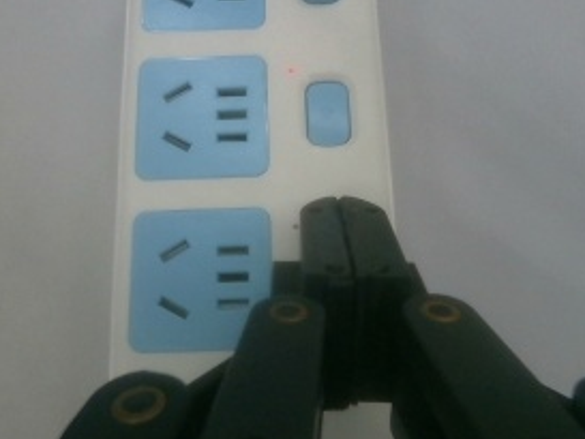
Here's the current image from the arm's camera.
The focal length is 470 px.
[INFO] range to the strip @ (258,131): 121 mm
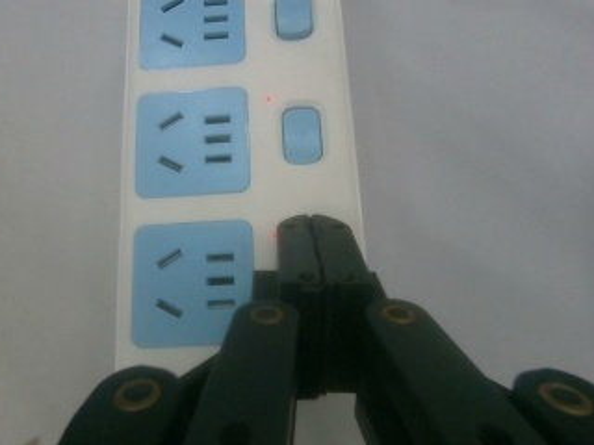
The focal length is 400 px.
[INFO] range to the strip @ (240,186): 117 mm
